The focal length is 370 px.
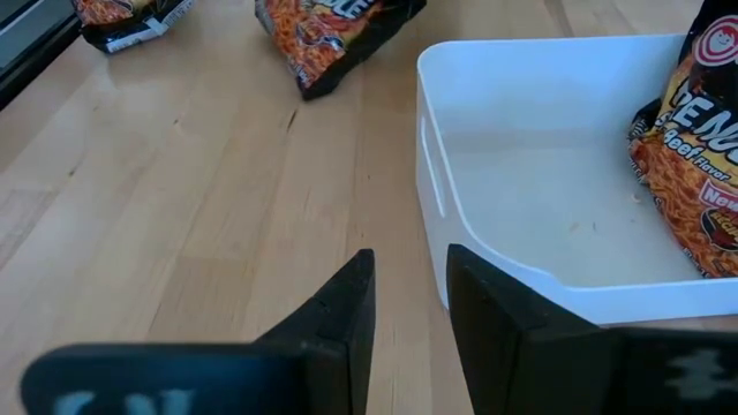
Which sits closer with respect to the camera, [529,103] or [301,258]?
[301,258]

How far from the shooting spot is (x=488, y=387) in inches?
2.94

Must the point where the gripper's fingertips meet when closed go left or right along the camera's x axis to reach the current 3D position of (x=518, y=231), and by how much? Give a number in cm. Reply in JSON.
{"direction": "right", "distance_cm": 7.8}

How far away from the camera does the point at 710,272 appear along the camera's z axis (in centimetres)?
20.1

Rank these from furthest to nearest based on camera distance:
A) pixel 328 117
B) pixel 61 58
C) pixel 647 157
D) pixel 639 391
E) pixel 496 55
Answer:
pixel 61 58, pixel 328 117, pixel 647 157, pixel 496 55, pixel 639 391

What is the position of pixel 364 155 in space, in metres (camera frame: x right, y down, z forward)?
(-0.002, -0.035, 0.261)

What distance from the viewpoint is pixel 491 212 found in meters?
0.229

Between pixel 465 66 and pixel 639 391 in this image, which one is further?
pixel 465 66

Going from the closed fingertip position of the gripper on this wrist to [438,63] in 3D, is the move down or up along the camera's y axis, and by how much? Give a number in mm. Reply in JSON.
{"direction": "up", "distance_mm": 96}

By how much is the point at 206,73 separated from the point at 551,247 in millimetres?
298

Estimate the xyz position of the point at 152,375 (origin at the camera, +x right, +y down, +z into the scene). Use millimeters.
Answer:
(-21, 17, 37)

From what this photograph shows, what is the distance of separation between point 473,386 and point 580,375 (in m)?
0.042

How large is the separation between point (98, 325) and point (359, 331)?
0.177m

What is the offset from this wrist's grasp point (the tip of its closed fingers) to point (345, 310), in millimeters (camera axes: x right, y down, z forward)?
(-15, 1, -40)

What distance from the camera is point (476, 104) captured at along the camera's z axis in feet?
0.760

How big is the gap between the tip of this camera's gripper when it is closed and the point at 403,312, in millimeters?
90

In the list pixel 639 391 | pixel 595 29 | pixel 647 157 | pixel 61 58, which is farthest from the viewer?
pixel 595 29

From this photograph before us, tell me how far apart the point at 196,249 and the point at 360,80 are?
0.189 metres

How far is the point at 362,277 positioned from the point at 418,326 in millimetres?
113

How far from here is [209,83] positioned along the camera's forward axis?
1.020 ft

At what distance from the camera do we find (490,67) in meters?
0.212

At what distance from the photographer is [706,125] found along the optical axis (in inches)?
7.68

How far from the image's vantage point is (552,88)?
22.9 centimetres

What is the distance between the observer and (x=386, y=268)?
20.7 cm

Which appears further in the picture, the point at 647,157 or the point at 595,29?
the point at 595,29

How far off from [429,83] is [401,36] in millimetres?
174

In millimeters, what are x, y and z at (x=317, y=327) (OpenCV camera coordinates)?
(-8, 20, 63)
